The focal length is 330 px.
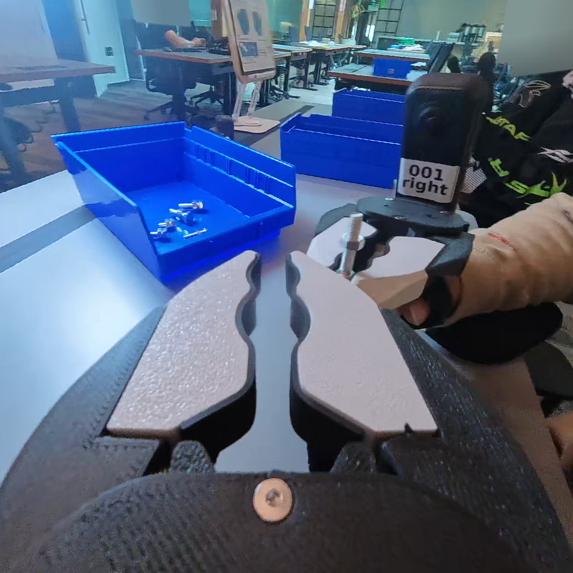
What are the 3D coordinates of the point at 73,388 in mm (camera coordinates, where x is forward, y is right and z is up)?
(70, -46, -22)

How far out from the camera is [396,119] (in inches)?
49.09

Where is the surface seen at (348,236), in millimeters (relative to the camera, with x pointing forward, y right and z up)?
(146, 27, 23)

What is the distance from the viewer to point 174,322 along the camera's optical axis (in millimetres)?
89

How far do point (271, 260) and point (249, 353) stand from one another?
0.354 m

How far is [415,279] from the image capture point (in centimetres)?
16.3

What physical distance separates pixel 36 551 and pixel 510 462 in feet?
0.251

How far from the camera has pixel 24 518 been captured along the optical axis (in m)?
0.051

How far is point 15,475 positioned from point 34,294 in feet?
1.188

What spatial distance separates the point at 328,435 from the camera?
72 millimetres

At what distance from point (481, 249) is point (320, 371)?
0.309 meters

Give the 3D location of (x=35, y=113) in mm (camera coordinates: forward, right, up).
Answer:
(2564, -2065, 1425)

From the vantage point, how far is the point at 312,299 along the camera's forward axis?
0.329ft

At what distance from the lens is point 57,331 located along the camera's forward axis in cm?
30.4

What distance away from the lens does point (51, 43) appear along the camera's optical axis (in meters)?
3.827

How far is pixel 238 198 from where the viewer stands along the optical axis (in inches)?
20.42
